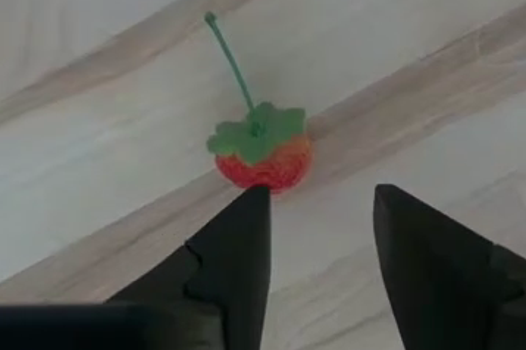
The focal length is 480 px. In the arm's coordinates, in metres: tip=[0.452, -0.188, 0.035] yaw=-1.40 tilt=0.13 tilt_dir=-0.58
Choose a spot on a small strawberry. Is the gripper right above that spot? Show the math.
Small strawberry: at (260, 144)
Spot straight below the gripper: (312, 173)
Offset right in the image ≈ -0.015 m
Offset up in the image ≈ 0.010 m
Image right, in the arm's axes = (cos(yaw), sin(yaw)) = (cos(-1.40), sin(-1.40)) = (0.170, -0.985)
Image up, in the arm's axes = (-sin(yaw), cos(yaw)) = (0.985, 0.170)
Move = offset right × image right + offset up × image up = -0.015 × (0.170, -0.985) + 0.010 × (0.985, 0.170) = (0.007, 0.016) m
Goal = tip + move = (0.452, -0.188) + (0.007, 0.016) = (0.459, -0.172) m
Distance to move = √(0.007² + 0.016²) = 0.017 m
Lined up (within 0.02 m)? 0.017 < 0.02, so yes
